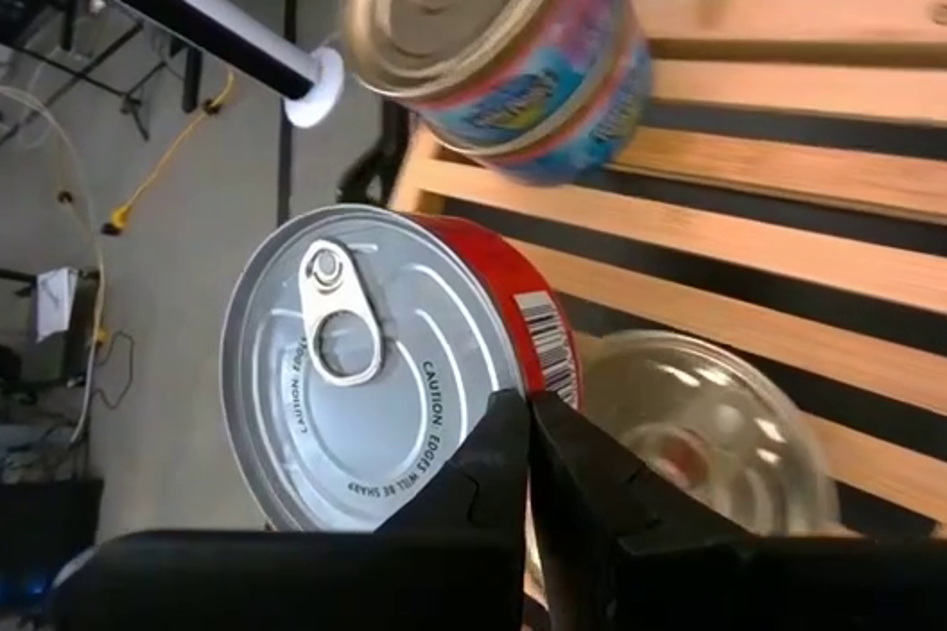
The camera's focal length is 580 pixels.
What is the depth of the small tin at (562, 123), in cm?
21.2
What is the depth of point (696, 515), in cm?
6.2
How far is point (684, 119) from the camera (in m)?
0.21
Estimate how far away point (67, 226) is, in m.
2.78
